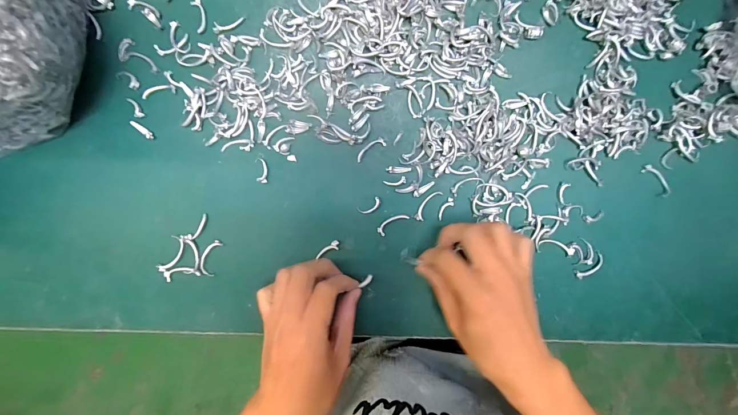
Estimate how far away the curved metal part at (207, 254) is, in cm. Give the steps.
Edge pixels: (216, 239), (205, 275)
Real size ≈ 3.2 cm
Size in the image = √((216 − 205)² + (275 − 239)²) = 38 px
Focal length ≈ 330 px
Distance from the camera = focal length × real size ÷ size in the image = 330 × 3.2 ÷ 38 = 27.8 cm
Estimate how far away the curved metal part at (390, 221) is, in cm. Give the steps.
Edge pixels: (378, 233), (405, 214)
Real size ≈ 2.9 cm
Size in the image = √((405 − 378)² + (233 − 214)²) = 33 px
Distance from the camera = focal length × real size ÷ size in the image = 330 × 2.9 ÷ 33 = 29.0 cm
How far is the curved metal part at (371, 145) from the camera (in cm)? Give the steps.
Edge pixels: (356, 157), (384, 140)
Real size ≈ 2.9 cm
Size in the image = √((384 − 356)² + (157 − 140)²) = 33 px
Distance from the camera = focal length × real size ÷ size in the image = 330 × 2.9 ÷ 33 = 29.0 cm
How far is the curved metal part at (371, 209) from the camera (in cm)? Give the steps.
Edge pixels: (360, 213), (380, 199)
Real size ≈ 2.1 cm
Size in the image = √((380 − 360)² + (213 − 199)²) = 24 px
Distance from the camera = focal length × real size ÷ size in the image = 330 × 2.1 ÷ 24 = 28.9 cm
